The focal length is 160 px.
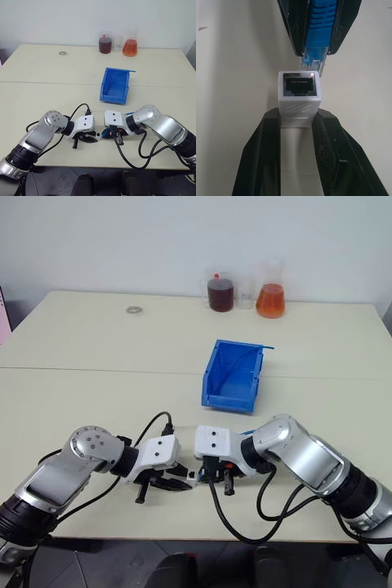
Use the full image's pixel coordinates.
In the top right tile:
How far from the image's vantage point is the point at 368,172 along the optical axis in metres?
0.060

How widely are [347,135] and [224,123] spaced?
0.074 meters

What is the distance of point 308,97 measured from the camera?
77 mm

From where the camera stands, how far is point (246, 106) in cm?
10.5

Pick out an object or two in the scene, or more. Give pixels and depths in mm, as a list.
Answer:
- white coupler [300, 94]: 78 mm

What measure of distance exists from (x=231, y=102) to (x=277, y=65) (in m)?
0.042

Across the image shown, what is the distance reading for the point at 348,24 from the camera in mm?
68

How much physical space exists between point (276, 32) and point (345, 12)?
0.245 ft

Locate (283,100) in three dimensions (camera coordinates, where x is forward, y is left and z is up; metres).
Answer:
(0.076, 0.005, -0.001)

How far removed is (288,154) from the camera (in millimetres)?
96

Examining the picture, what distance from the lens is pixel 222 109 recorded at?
0.337 ft

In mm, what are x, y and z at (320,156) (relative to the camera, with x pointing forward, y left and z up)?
(79, -13, -29)

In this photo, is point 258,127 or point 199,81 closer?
point 258,127

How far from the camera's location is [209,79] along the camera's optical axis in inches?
4.25

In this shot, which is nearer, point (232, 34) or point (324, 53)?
point (324, 53)

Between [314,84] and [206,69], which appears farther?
[206,69]

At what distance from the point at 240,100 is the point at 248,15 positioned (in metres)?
0.073

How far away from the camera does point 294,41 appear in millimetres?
69
